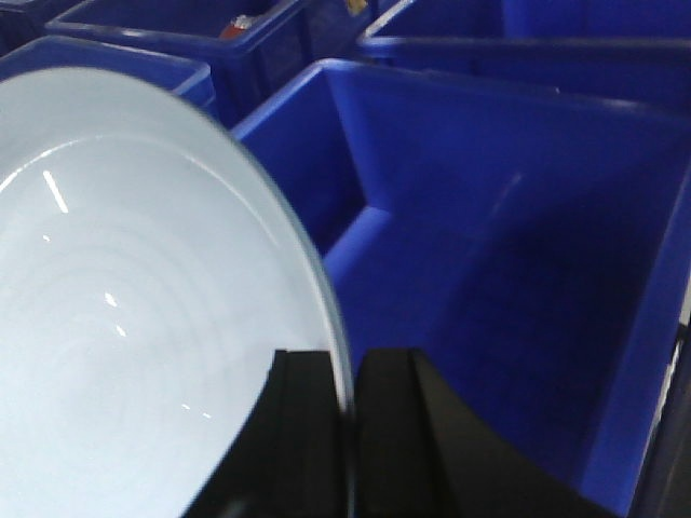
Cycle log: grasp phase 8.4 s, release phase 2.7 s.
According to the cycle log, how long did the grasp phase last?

The grasp phase lasted 8.4 s.

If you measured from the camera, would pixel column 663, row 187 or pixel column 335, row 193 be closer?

Pixel column 663, row 187.

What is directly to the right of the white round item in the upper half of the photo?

An open blue bin

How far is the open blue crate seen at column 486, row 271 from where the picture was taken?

518 millimeters.

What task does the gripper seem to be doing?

Moving a plate over a bin

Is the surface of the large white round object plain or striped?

Plain

